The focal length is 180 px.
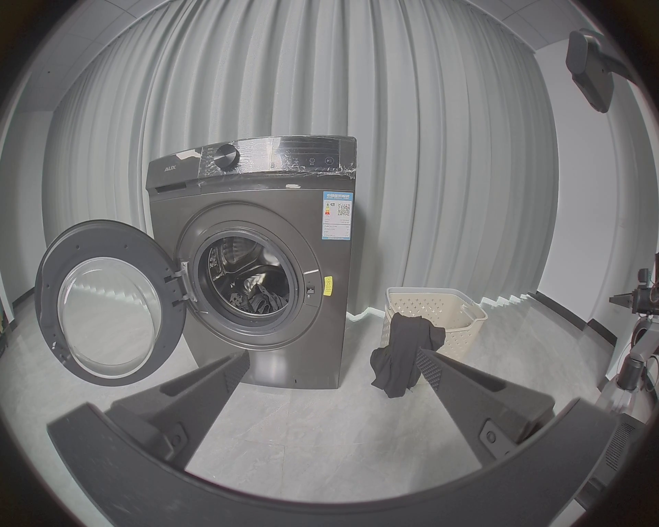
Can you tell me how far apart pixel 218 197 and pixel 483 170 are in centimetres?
144.8

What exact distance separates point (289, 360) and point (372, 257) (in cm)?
72.2

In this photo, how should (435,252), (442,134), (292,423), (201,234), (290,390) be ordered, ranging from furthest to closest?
1. (435,252)
2. (442,134)
3. (290,390)
4. (292,423)
5. (201,234)

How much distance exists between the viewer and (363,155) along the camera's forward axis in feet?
2.745

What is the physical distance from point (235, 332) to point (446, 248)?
123.6 cm

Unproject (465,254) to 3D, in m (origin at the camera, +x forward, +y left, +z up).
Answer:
(1.070, -0.961, 0.058)

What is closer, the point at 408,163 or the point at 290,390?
the point at 290,390

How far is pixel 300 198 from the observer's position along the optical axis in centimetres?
38.8

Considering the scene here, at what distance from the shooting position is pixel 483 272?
1.123m

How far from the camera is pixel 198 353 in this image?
0.559 meters

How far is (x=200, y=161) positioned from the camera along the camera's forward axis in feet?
1.131

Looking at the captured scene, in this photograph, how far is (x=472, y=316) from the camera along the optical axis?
0.611m

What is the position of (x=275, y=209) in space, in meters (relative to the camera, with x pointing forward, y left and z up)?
(0.397, 0.129, 0.126)

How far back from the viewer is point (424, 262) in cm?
104.2

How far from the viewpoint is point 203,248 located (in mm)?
427

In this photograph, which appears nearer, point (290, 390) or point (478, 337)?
point (290, 390)

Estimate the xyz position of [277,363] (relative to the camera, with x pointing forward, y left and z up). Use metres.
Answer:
(0.561, 0.184, -0.355)

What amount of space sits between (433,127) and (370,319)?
124.1 centimetres

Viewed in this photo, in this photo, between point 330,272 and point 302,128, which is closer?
point 330,272

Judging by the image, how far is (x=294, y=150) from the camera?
1.153ft

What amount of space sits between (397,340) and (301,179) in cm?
54.4

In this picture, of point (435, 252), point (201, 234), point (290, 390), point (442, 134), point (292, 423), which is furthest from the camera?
point (435, 252)

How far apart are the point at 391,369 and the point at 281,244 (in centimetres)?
54.5
